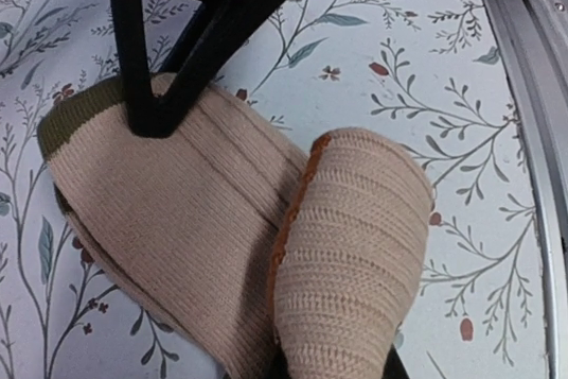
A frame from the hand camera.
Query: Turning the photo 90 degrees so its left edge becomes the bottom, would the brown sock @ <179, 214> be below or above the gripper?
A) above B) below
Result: B
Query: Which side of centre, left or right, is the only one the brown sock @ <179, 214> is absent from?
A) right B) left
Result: A
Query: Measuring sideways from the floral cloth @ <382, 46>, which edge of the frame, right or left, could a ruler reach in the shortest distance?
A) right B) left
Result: A
